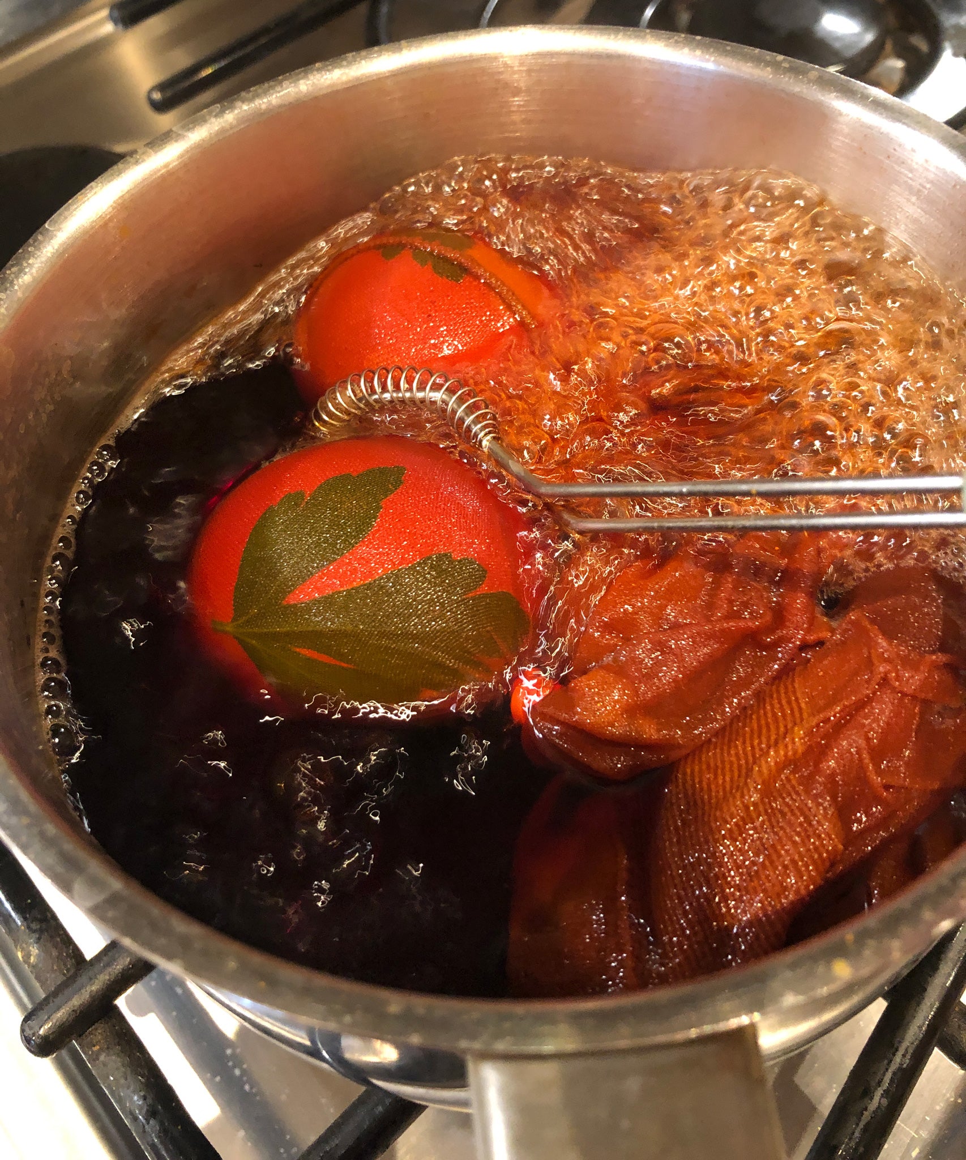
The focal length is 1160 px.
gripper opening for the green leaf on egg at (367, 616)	4.2 cm
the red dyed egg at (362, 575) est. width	4.9 cm
